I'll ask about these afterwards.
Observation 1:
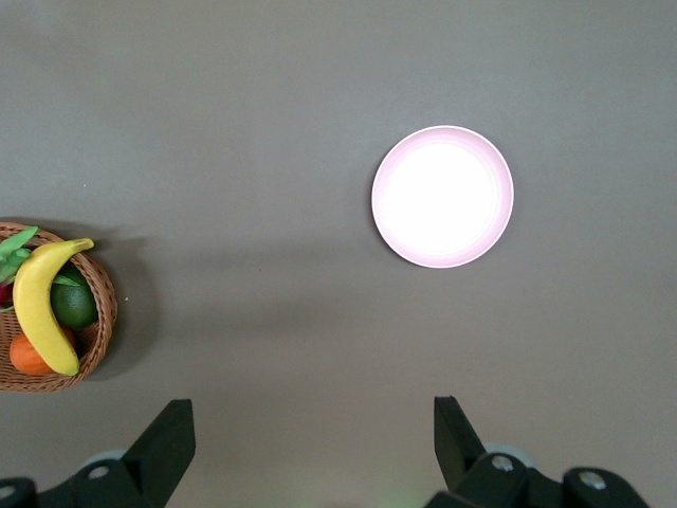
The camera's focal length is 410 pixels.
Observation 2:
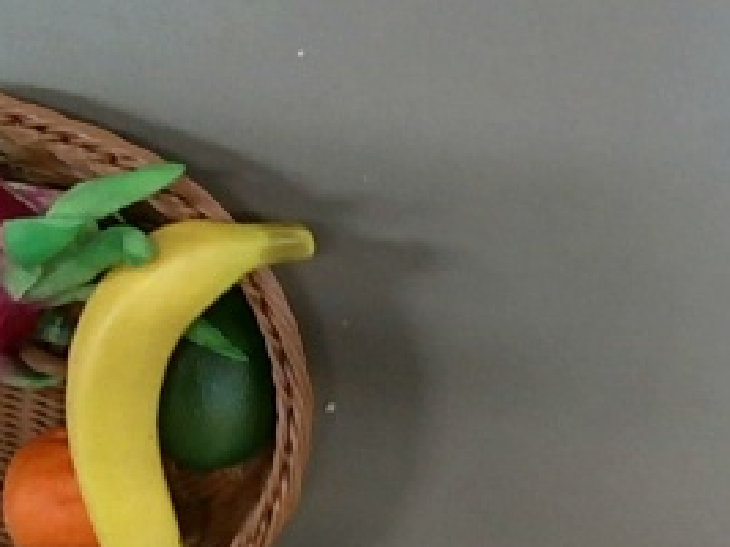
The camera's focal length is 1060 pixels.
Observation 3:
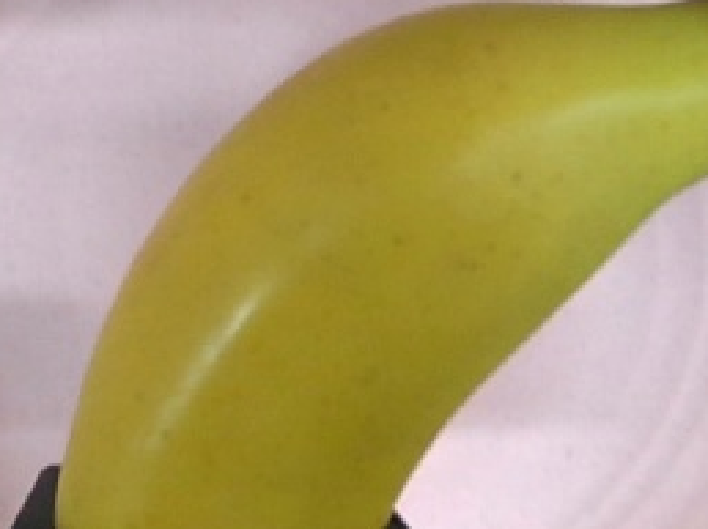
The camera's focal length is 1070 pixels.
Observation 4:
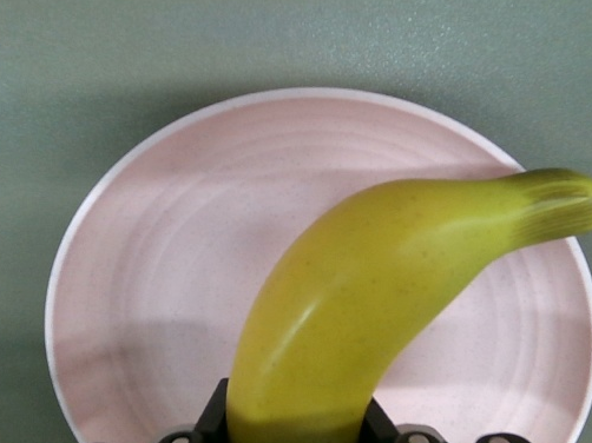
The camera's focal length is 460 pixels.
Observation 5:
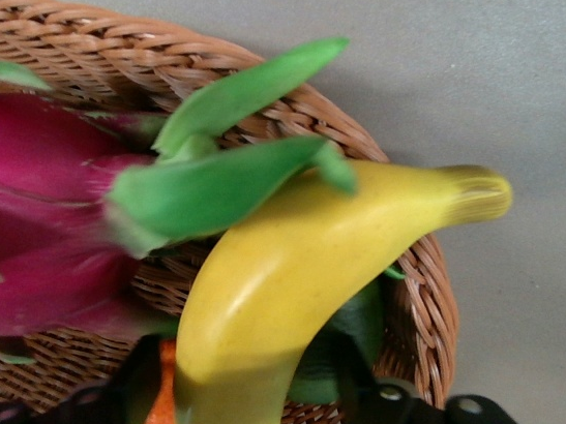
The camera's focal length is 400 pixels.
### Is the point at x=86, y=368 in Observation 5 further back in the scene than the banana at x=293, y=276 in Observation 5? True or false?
True

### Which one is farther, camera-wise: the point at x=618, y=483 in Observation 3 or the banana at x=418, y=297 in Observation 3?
The point at x=618, y=483 in Observation 3

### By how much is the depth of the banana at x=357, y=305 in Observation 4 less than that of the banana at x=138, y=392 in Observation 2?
36.5cm

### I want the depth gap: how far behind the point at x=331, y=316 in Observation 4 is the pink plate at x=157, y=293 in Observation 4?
7.7cm

